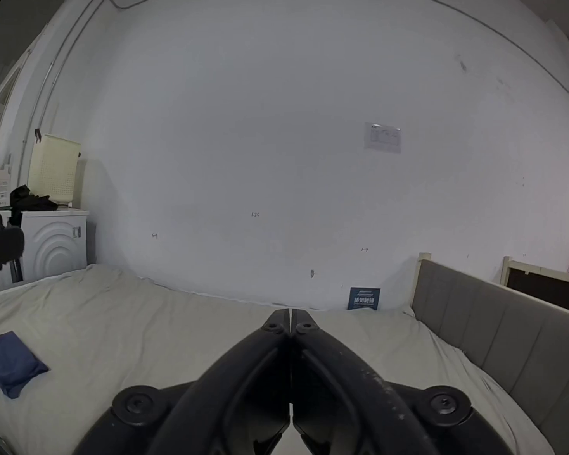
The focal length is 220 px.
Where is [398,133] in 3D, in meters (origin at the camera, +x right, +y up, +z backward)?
(0.662, 0.548, -1.096)

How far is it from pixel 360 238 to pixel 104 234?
175.2 cm

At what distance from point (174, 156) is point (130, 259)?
2.479 ft

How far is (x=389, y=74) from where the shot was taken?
1.072 meters

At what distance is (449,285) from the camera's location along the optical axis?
0.733 meters

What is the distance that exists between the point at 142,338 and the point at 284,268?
30.72 inches

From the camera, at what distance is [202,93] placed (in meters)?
1.177

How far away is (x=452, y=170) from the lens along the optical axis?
1074 mm

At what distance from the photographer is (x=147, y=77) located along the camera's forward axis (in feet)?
3.964

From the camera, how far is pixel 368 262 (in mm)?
1146

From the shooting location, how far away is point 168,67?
46.82 inches

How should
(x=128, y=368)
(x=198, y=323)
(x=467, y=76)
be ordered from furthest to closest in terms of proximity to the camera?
(x=467, y=76), (x=198, y=323), (x=128, y=368)

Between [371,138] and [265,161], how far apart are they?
0.616m

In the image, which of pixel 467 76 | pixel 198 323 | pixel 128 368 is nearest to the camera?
pixel 128 368

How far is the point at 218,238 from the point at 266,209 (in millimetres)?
318

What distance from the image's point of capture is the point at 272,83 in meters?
1.138

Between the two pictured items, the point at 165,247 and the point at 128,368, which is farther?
the point at 165,247

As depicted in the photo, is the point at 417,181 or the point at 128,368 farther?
the point at 417,181

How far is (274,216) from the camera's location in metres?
1.177

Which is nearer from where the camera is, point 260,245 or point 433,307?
point 433,307

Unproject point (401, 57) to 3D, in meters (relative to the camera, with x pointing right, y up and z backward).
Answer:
(0.787, 1.147, -1.052)

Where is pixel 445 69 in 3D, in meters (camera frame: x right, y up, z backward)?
(1.158, 1.139, -1.023)

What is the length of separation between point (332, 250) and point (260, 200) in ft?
1.539
